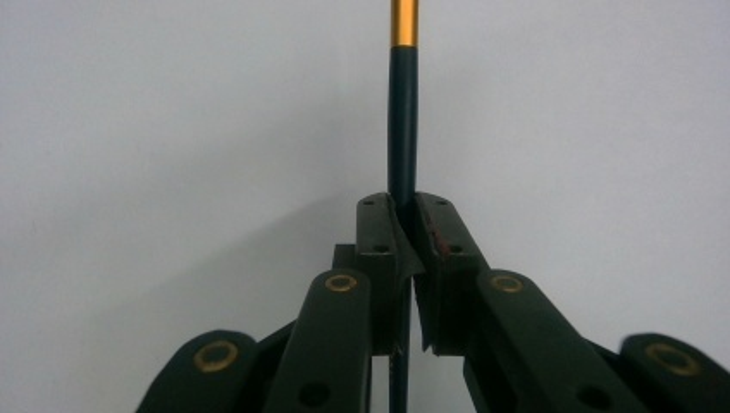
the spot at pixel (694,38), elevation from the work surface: 0.0 centimeters
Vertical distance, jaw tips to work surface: 2.5 centimeters
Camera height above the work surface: 13.6 centimeters
